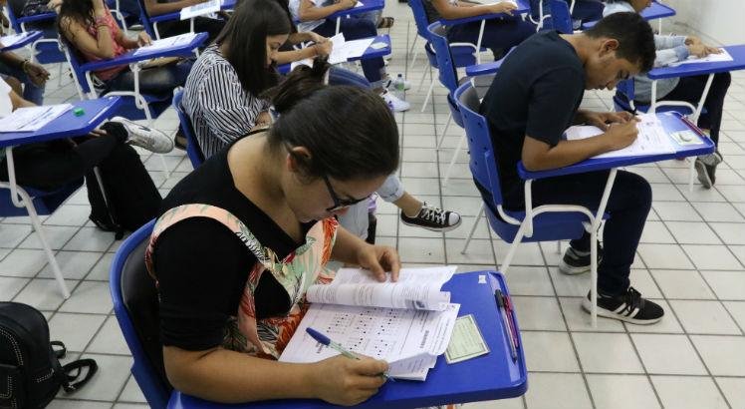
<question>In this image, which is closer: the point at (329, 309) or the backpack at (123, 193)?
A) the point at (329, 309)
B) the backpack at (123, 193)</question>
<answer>A</answer>
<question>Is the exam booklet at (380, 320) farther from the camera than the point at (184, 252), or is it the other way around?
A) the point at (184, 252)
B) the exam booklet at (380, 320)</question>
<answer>B</answer>
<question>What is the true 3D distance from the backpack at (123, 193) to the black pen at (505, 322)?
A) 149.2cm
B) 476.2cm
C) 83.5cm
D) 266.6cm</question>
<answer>A</answer>
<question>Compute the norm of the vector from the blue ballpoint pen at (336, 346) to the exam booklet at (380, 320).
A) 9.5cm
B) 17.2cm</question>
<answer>A</answer>
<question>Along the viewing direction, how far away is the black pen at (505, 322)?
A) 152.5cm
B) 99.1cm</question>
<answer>B</answer>
